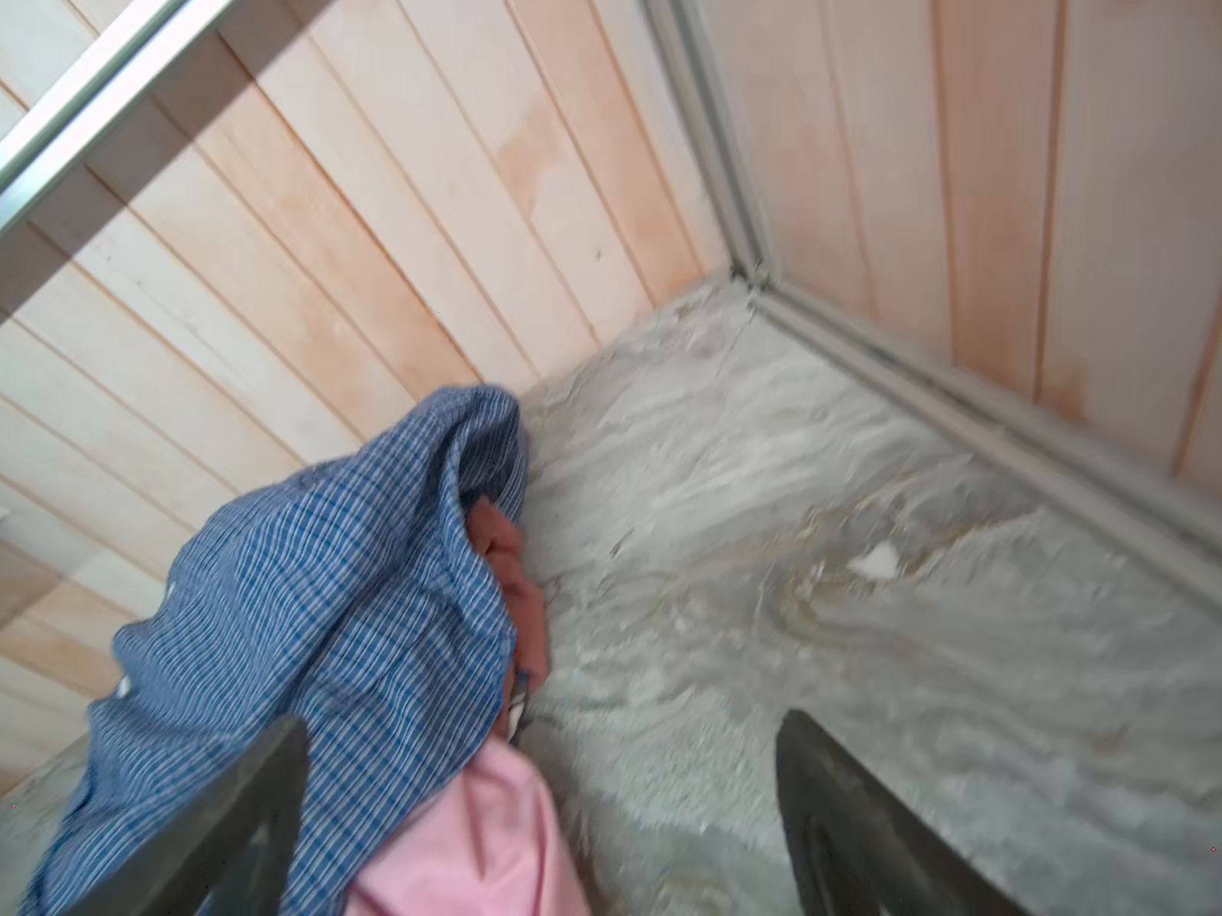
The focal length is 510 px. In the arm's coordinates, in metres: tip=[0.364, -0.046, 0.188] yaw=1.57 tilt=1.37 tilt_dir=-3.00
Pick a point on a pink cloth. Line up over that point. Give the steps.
Pink cloth: at (475, 841)
Where the gripper would land: (801, 911)
Offset right in the image ≈ -0.119 m
Offset up in the image ≈ 0.027 m
Image right, in the arm's axes = (cos(yaw), sin(yaw)) = (cos(1.57), sin(1.57)) = (0.001, 1.000)
Image up, in the arm's axes = (-sin(yaw), cos(yaw)) = (-1.000, 0.001)
Move = offset right × image right + offset up × image up = -0.119 × (0.001, 1.000) + 0.027 × (-1.000, 0.001) = (-0.027, -0.119) m
Target = tip + move = (0.364, -0.046) + (-0.027, -0.119) = (0.337, -0.165) m
Length of the move = √((-0.027)² + (-0.119)²) = 0.122 m
Lined up to begin with (within 0.02 m)? 0.122 ≥ 0.02, so no
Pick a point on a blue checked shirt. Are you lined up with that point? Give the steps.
Blue checked shirt: at (317, 617)
Where the gripper would land: (801, 911)
Offset right in the image ≈ -0.157 m
Offset up in the image ≈ 0.101 m
Image right, in the arm's axes = (cos(yaw), sin(yaw)) = (cos(1.57), sin(1.57)) = (0.001, 1.000)
Image up, in the arm's axes = (-sin(yaw), cos(yaw)) = (-1.000, 0.001)
Move = offset right × image right + offset up × image up = -0.157 × (0.001, 1.000) + 0.101 × (-1.000, 0.001) = (-0.101, -0.157) m
Target = tip + move = (0.364, -0.046) + (-0.101, -0.157) = (0.263, -0.203) m
Length of the move = √((-0.101)² + (-0.157)²) = 0.187 m
Lined up (within 0.02 m)? 0.187 ≥ 0.02, so no
